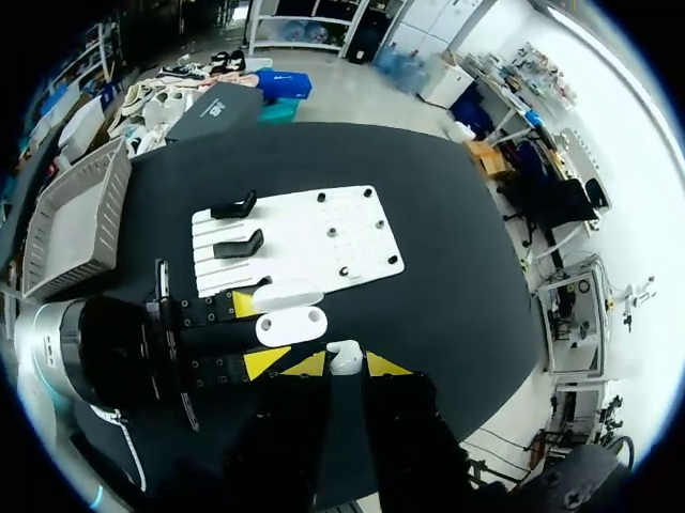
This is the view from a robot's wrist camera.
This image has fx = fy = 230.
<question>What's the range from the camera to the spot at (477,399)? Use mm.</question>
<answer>327</answer>
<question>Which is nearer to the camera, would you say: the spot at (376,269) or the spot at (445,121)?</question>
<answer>spot at (376,269)</answer>
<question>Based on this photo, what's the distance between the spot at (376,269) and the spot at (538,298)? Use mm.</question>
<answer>2245</answer>
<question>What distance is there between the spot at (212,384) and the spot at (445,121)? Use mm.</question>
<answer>2867</answer>
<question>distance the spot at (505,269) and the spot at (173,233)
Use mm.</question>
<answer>661</answer>
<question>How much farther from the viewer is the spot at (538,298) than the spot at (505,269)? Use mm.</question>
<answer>1161</answer>
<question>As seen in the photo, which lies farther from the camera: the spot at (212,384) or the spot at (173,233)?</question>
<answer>spot at (173,233)</answer>
